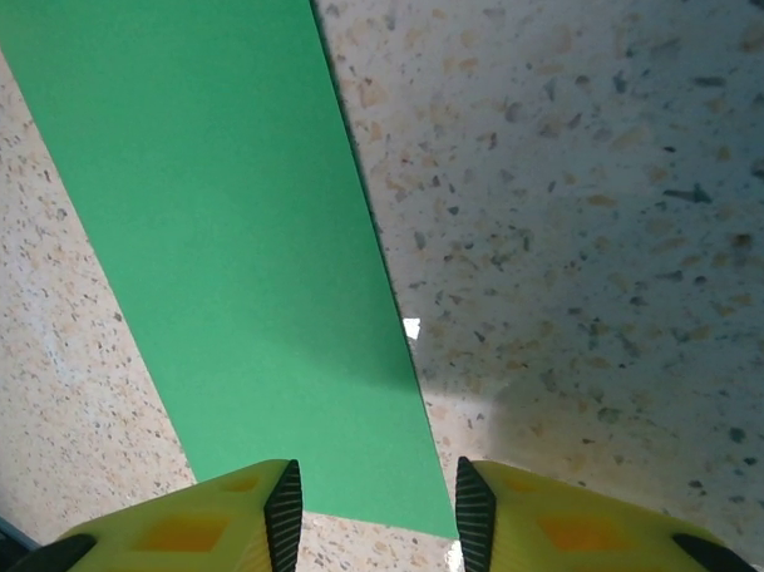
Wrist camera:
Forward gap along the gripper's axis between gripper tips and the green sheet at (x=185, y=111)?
approximately 4.9 cm
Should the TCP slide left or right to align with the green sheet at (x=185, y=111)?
left
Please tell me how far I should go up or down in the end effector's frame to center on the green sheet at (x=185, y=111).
6.2 cm up
